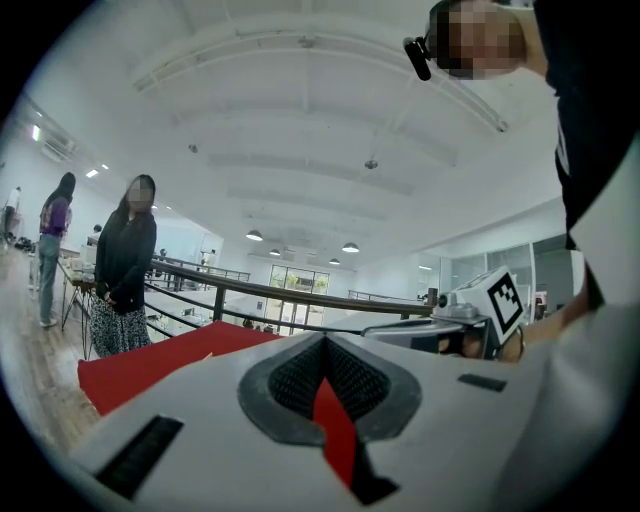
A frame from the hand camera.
far object point (255,157) vs point (217,183):
point (217,183)
far object point (305,137) vs point (442,267):
point (442,267)
point-to-point distance point (305,137)–point (329,197) (centimetres):
192
point (442,267) → point (217,183) length (centimetres):
751
